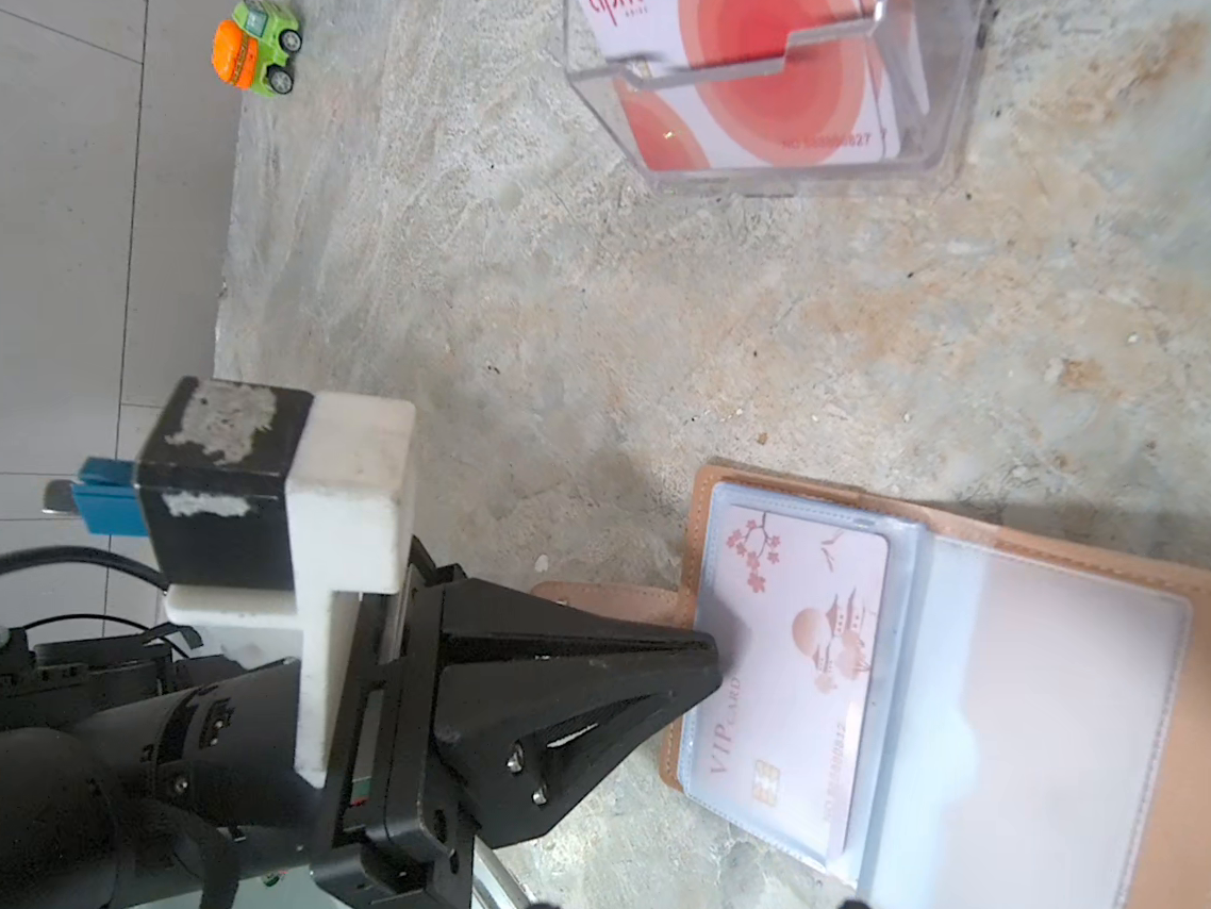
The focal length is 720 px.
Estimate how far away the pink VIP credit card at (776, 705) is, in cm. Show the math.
Actual size ≈ 8.9 cm
Edge pixels: (758, 832), (804, 520)
Size in pixels = √((804 − 758)² + (832 − 520)²) = 315 px
Depth = focal length × actual size / size in pixels = 720 × 8.9 / 315 = 20.3 cm
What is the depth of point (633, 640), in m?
0.21
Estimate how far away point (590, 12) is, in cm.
20.1
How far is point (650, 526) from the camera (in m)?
0.26
